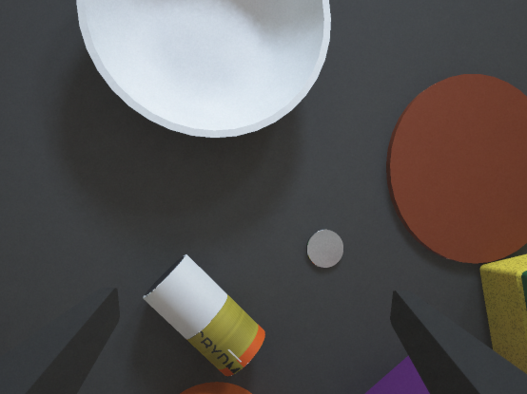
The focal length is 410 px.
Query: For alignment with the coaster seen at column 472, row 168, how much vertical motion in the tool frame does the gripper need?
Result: Up 0.026m.
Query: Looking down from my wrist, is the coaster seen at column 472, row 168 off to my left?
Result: No.
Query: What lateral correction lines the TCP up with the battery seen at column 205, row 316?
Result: Left 0.020m.
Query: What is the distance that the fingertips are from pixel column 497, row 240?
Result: 0.160m.
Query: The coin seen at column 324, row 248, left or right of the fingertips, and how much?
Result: Right 0.034m.
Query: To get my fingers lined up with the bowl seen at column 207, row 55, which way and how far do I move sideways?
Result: Left 0.022m.
